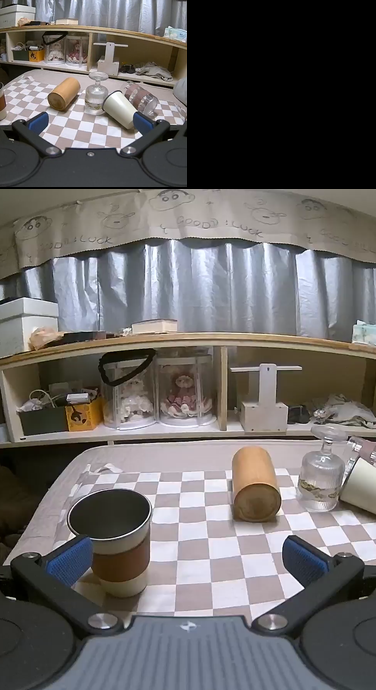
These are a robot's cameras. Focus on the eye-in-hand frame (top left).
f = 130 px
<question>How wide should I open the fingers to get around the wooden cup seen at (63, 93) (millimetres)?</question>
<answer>71</answer>
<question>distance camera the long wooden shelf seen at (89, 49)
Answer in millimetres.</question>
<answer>804</answer>
